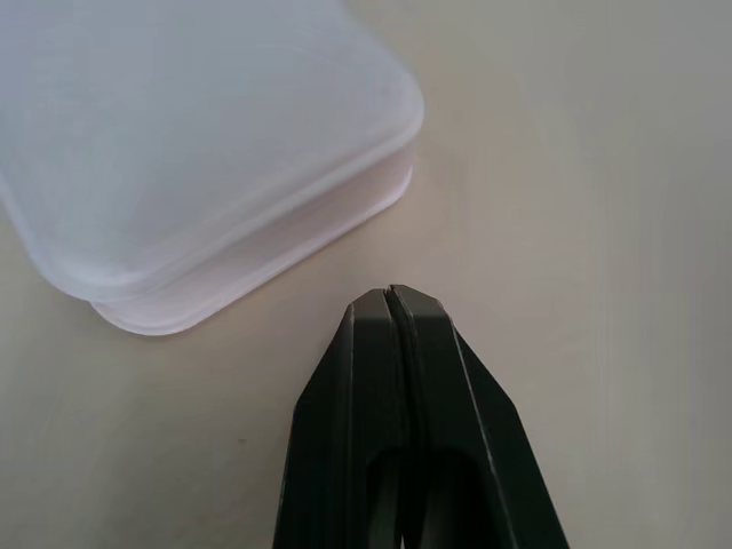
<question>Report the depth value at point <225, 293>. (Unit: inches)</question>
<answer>In this image, the depth of point <225, 293> is roughly 4.1 in.</answer>
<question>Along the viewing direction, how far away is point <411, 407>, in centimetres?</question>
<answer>Point <411, 407> sits 6.1 cm from the camera.</answer>
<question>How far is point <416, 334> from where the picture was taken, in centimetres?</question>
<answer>From where the picture was taken, point <416, 334> is about 6.8 cm away.</answer>
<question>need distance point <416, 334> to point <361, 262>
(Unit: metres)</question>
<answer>The vector from point <416, 334> to point <361, 262> has a length of 0.043 m.</answer>
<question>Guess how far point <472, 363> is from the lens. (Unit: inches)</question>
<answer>The z-distance from the camera to point <472, 363> is 2.6 in.</answer>
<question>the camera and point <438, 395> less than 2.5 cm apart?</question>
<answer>No</answer>
